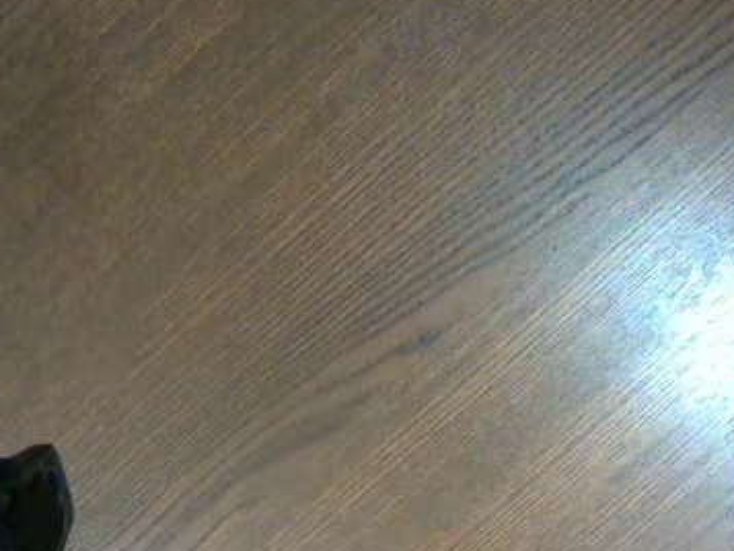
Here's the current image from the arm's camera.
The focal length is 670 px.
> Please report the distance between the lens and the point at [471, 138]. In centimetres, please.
Roughly 23.8 centimetres.
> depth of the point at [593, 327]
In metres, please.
Somewhere near 0.260 metres.
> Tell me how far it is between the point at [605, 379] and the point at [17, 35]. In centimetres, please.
Straight line: 24.7 centimetres.
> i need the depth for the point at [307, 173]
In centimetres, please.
Somewhere near 23.6 centimetres.
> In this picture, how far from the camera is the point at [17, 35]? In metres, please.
It's 0.217 metres away.
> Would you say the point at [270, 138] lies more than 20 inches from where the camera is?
No.
